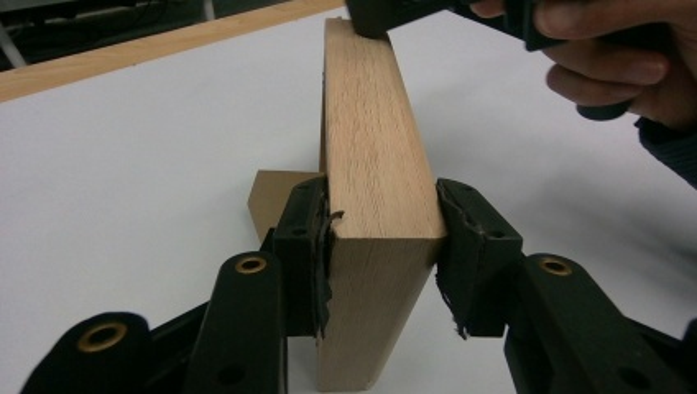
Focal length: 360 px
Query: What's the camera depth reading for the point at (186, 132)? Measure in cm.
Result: 28.3
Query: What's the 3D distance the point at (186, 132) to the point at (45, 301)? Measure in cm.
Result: 14.9
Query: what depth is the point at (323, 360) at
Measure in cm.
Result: 11.3
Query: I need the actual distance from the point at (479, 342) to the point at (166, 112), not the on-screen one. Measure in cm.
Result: 28.9
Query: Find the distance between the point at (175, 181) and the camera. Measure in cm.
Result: 24.7
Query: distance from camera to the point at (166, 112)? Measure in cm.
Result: 29.9
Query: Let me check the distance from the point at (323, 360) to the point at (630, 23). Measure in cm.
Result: 16.8
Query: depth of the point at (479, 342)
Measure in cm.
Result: 18.7
